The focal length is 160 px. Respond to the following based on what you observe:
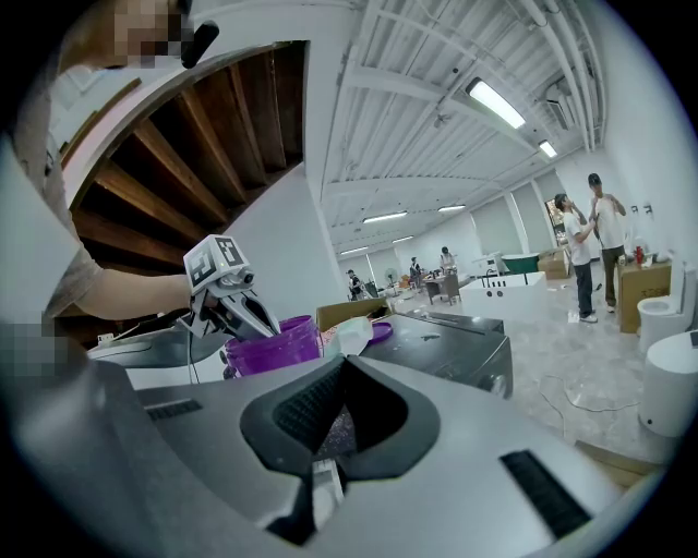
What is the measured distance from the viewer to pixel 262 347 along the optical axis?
0.659ft

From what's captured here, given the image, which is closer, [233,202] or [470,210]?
[233,202]

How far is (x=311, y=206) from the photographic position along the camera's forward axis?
65.56 inches

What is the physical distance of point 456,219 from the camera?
4399mm

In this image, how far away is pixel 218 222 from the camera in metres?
1.274

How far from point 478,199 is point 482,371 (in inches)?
220.80

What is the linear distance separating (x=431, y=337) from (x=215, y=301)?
0.479 m

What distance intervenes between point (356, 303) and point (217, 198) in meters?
1.527

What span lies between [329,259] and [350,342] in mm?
1315

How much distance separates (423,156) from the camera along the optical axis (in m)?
2.122

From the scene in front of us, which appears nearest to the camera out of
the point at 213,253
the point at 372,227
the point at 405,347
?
the point at 213,253

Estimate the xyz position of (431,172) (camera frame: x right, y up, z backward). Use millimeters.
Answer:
(1565, 1988, -2658)

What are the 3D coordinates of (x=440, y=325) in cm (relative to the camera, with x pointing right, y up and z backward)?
(27.5, -14.9, -45.3)

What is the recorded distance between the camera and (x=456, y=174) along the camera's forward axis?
2822mm

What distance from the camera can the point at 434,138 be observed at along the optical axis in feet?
5.686

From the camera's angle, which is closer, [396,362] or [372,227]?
[396,362]

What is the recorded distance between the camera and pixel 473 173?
282.6 cm
